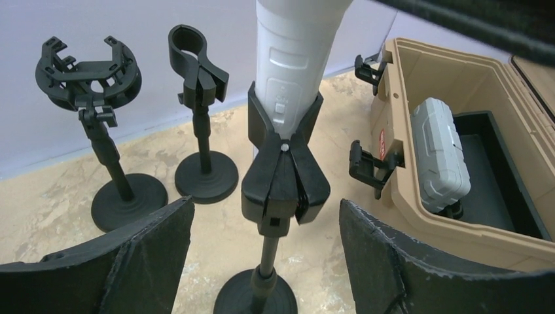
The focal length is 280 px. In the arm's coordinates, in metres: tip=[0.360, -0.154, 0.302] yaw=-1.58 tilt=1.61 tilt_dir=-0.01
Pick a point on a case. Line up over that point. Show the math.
Case: at (442, 170)
Going straight down, the gripper lands at: (266, 205)
Offset right in the image: about 0.243 m
Offset up in the image: about 0.167 m
Image right, in the arm's axes = (cos(yaw), sin(yaw)) = (cos(-1.58), sin(-1.58)) = (-0.009, -1.000)
Image up, in the arm's axes = (-sin(yaw), cos(yaw)) = (1.000, -0.009)
Move = offset right * image right + offset up * image up = 0.243 * (-0.009, -1.000) + 0.167 * (1.000, -0.009) = (0.165, -0.245) m
Goal = tip + move = (0.360, -0.154) + (0.165, -0.245) = (0.525, -0.399) m
Distance to move = sqrt(0.165^2 + (-0.245)^2) = 0.295 m
Lined up already (within 0.02 m)? 0.295 >= 0.02, so no
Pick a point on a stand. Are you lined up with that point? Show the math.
Stand: at (207, 173)
Going straight down, the gripper lands at: (266, 205)
Offset right in the image: about -0.095 m
Offset up in the image: about 0.234 m
Image right, in the arm's axes = (cos(yaw), sin(yaw)) = (cos(-1.58), sin(-1.58)) = (-0.009, -1.000)
Image up, in the arm's axes = (-sin(yaw), cos(yaw)) = (1.000, -0.009)
Move = offset right * image right + offset up * image up = -0.095 * (-0.009, -1.000) + 0.234 * (1.000, -0.009) = (0.235, 0.093) m
Goal = tip + move = (0.360, -0.154) + (0.235, 0.093) = (0.595, -0.061) m
Distance to move = sqrt(0.235^2 + 0.093^2) = 0.253 m
Lined up (within 0.02 m)? 0.253 >= 0.02, so no
